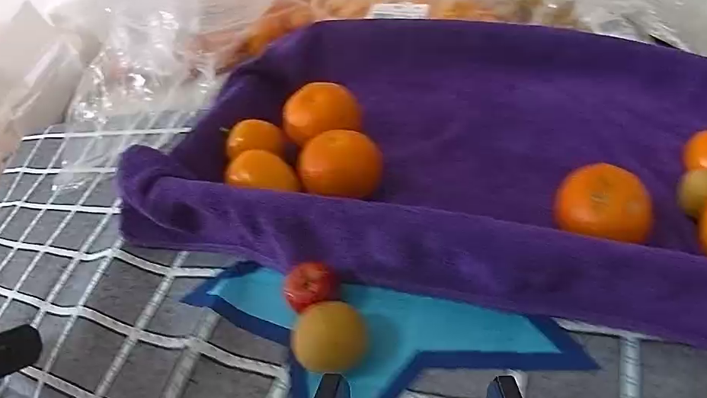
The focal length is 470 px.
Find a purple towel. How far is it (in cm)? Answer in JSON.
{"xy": [515, 101], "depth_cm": 27.8}
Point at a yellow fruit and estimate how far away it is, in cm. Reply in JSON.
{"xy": [330, 335], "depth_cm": 15.9}
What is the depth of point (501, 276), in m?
0.171
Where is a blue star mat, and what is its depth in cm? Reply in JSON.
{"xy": [446, 338], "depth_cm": 17.7}
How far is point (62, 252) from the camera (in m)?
0.234
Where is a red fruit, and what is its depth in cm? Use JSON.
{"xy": [311, 286], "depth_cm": 17.7}
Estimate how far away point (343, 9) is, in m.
0.363
